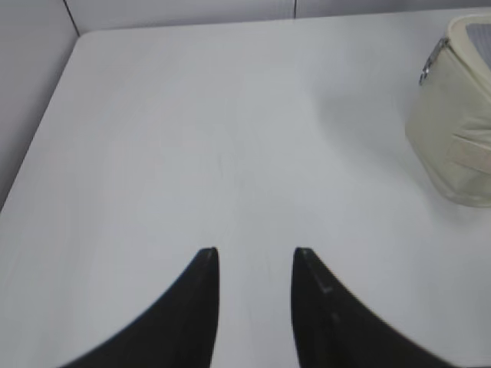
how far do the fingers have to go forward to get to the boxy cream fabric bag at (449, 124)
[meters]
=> Approx. 0.257 m.
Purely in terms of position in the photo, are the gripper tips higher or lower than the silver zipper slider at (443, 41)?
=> Lower.
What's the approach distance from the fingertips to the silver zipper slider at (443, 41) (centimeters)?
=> Approx. 28.5 cm.
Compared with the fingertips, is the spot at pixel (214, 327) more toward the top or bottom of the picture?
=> Bottom.
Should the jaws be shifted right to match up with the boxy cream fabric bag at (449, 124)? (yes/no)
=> Yes.
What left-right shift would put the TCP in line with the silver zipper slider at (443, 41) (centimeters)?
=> Right 18.4 cm.
